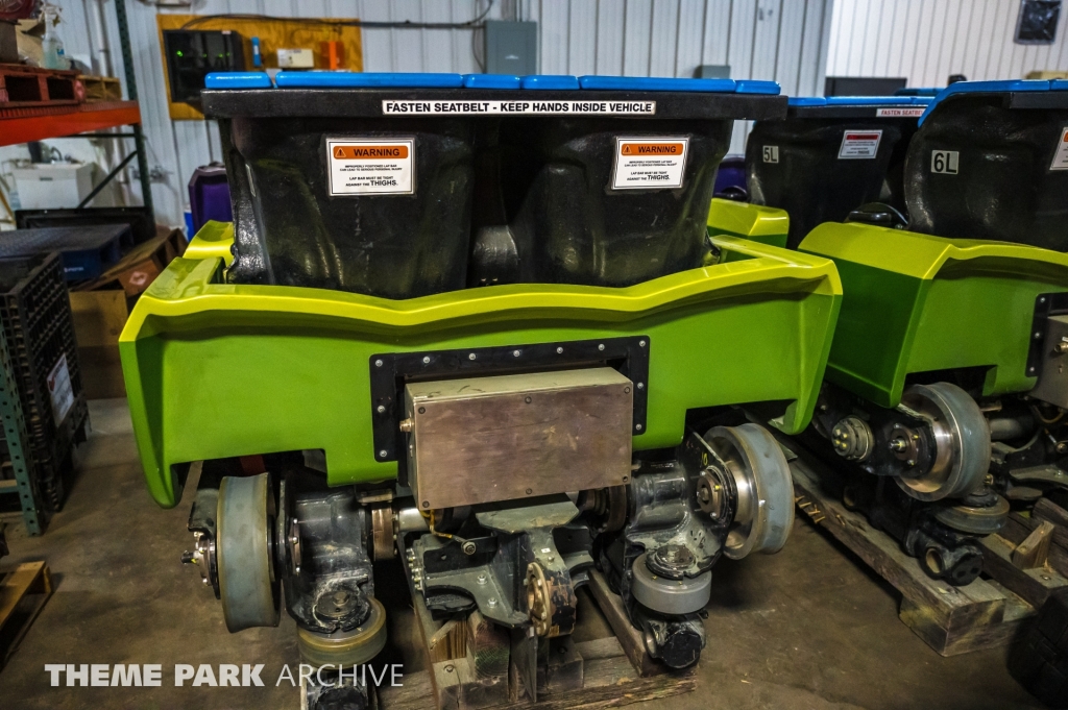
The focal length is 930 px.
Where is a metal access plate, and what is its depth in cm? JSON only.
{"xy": [518, 436], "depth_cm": 165.4}
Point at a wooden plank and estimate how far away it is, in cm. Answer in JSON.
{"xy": [905, 576], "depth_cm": 224.6}
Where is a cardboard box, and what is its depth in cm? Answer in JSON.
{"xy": [141, 265], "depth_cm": 348.7}
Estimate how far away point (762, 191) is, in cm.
256.9
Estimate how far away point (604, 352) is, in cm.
173.5
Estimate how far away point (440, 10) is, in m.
4.385
